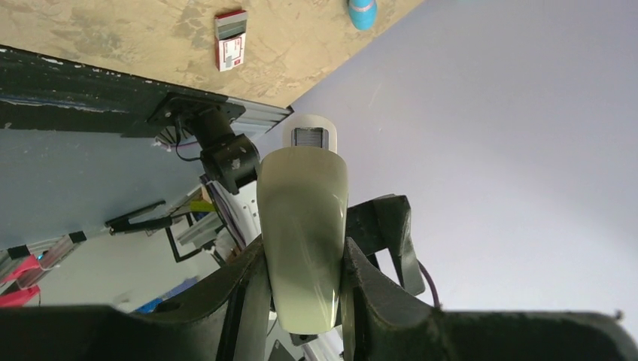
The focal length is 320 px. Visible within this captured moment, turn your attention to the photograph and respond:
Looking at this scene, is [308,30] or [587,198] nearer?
[308,30]

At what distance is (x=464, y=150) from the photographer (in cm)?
70.8

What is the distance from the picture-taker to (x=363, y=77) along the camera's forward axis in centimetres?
75.8

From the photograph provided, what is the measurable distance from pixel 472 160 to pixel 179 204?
855 millimetres

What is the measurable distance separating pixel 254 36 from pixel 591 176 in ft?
2.251

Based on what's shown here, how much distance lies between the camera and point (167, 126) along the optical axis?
0.544 meters

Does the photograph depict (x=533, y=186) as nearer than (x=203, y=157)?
No

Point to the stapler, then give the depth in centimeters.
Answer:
(303, 218), 10.2 centimeters

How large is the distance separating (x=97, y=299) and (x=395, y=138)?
2.512 meters

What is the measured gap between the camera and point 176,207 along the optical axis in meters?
1.061

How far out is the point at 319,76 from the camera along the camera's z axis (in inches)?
29.06

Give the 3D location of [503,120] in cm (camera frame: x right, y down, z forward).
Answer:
(37.7, -13.2, 67.4)

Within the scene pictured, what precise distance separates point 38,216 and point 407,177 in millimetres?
744

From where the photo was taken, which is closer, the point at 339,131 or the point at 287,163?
the point at 287,163

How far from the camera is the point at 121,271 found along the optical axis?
2.400m

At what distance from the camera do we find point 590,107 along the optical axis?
24.48 inches

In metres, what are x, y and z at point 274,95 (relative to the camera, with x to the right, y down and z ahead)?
(-0.108, -0.190, 0.697)

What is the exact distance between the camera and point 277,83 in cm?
65.4
